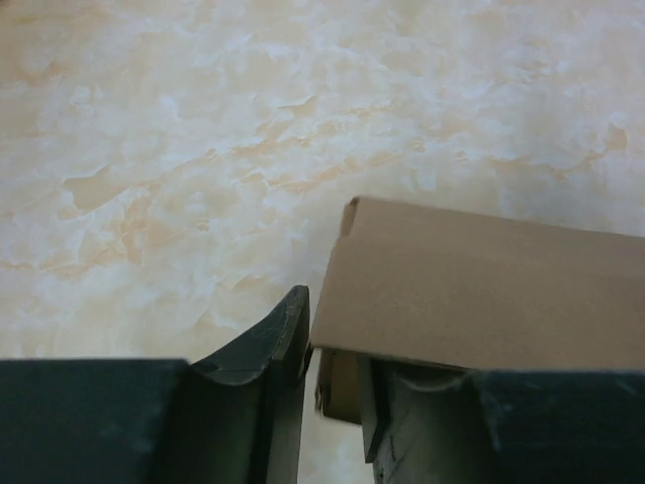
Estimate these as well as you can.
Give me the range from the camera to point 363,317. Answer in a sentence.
It's about 91 mm away.
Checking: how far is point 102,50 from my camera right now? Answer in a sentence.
That's 294 mm.
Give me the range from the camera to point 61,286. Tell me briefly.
Roughly 234 mm from the viewpoint.
